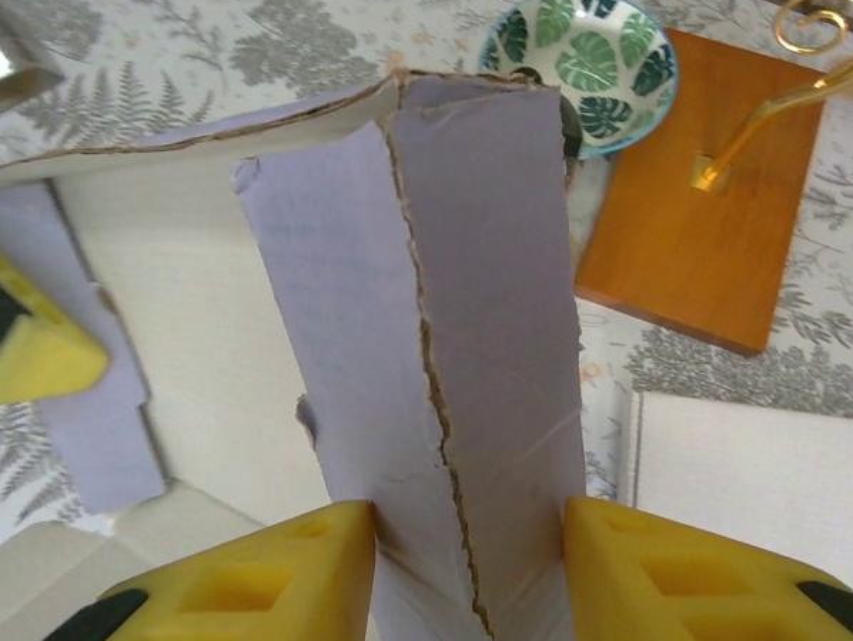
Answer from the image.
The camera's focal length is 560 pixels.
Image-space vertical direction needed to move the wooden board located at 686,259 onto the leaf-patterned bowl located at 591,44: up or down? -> up
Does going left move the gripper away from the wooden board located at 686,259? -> yes
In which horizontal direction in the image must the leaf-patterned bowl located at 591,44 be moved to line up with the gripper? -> left
